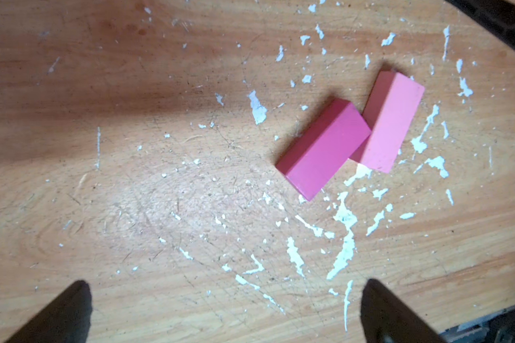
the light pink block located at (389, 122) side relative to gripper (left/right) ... right
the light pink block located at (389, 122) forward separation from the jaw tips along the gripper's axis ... 10.3 cm
